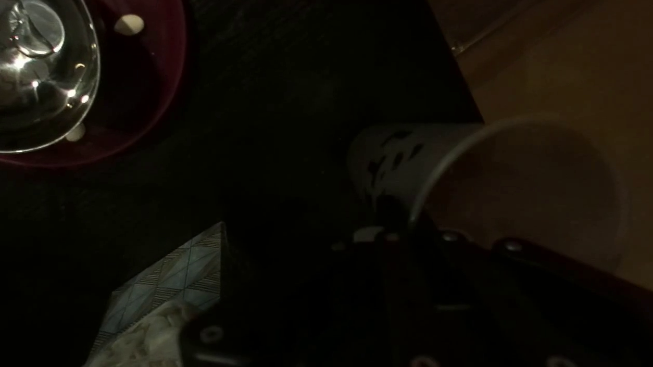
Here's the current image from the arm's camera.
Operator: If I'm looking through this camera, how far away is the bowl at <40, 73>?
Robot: 22.6 cm
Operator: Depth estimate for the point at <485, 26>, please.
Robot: 77.8 cm
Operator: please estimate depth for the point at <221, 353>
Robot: 8.1 cm
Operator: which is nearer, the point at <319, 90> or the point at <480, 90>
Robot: the point at <319, 90>
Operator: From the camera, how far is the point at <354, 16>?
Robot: 29.4 cm
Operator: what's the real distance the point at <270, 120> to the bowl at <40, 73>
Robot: 14.9 cm
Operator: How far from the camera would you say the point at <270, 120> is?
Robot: 30.8 cm
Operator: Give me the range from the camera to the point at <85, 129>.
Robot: 27.1 cm
